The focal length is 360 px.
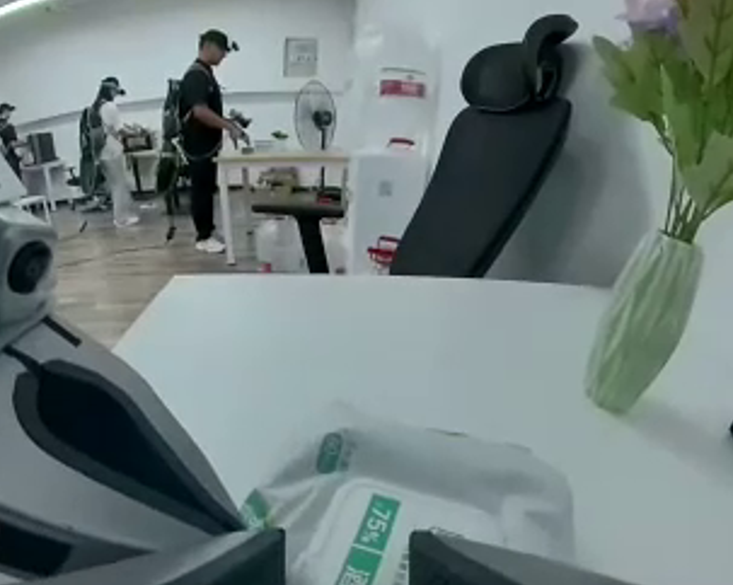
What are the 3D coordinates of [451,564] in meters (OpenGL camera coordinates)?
(0.020, -0.062, -0.069)

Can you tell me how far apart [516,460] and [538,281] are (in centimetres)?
66.3

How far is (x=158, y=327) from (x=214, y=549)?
0.900 ft

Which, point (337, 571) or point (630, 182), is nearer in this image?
point (337, 571)

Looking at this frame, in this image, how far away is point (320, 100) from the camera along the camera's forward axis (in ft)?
12.79

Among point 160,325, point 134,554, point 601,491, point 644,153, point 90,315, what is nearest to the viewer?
point 134,554

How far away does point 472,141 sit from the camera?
756 millimetres

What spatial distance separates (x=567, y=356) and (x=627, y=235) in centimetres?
31.5

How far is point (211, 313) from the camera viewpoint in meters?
0.33

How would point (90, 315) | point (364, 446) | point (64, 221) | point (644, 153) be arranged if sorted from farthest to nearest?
point (64, 221) → point (90, 315) → point (644, 153) → point (364, 446)

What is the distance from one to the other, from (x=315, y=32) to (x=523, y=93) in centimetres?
512.4

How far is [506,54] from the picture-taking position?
0.67 metres

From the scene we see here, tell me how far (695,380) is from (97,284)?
3.06m

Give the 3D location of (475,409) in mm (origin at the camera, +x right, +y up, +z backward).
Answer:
(74, -77, -231)

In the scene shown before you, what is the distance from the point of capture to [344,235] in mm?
1820

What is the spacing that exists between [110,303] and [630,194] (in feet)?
8.40

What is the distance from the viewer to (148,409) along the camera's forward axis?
0.12 metres

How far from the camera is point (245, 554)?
7.1 centimetres

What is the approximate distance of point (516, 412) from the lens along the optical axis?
0.756 feet

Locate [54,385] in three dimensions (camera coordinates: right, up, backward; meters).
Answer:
(-0.103, -0.027, -0.095)

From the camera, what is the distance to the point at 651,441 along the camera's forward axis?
0.684 feet

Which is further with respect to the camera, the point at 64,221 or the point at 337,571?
the point at 64,221
